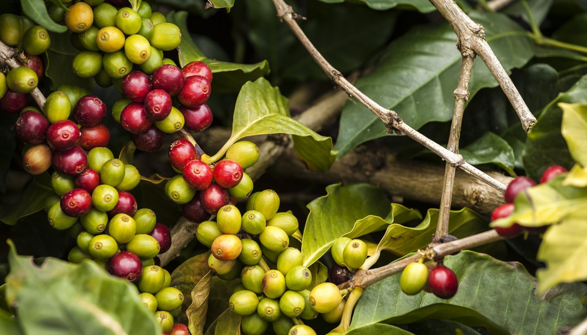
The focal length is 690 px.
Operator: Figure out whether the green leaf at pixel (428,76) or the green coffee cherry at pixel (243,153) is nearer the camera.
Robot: the green coffee cherry
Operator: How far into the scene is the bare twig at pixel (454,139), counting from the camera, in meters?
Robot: 0.340 m
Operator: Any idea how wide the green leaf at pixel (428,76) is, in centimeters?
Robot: 5.7 cm
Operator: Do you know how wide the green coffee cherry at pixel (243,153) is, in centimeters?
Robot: 1.3 cm
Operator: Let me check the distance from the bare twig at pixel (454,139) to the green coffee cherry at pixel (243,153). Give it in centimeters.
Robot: 10.5 cm
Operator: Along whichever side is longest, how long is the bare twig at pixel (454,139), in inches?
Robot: 3.9 in
